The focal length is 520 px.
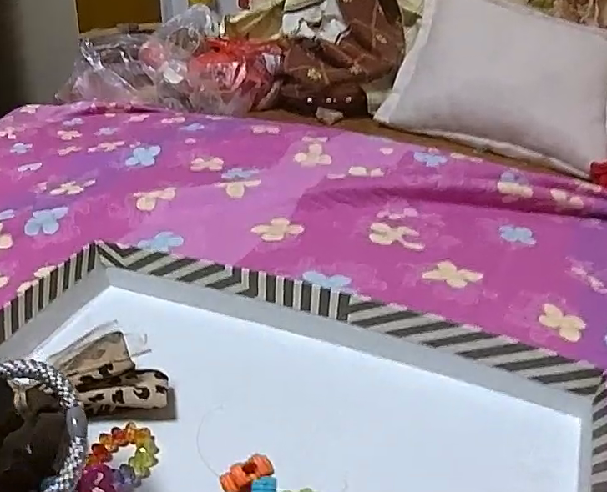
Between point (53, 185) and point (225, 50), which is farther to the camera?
point (225, 50)

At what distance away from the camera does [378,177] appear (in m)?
0.485

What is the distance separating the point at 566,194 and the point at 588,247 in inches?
2.93

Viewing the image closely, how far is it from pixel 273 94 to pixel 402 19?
11.66 inches

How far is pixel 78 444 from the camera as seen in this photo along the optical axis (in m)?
0.149

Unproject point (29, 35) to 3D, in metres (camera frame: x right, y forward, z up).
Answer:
(-0.904, 1.493, 0.795)

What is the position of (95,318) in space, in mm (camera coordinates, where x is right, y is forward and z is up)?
(-135, 312, -43)

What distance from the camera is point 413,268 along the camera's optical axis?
0.378 metres

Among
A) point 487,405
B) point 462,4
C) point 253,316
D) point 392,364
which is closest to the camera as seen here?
point 487,405

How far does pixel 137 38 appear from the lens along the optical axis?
1.000 metres

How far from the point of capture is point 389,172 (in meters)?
0.533

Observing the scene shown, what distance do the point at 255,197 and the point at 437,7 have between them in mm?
703

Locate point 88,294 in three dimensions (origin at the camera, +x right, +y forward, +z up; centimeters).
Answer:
(-14.6, 32.6, -2.8)

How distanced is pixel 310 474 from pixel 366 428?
0.039 metres

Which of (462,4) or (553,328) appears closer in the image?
(553,328)

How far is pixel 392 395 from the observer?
0.832 ft

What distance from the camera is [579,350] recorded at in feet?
0.976

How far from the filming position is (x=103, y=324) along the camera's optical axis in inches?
12.01

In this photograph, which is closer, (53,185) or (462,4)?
(53,185)

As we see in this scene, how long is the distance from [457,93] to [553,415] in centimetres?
68.5

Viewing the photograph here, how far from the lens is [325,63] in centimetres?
89.9

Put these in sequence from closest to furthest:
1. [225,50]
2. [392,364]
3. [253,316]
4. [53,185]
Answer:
1. [392,364]
2. [253,316]
3. [53,185]
4. [225,50]

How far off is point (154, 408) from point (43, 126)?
2.316ft
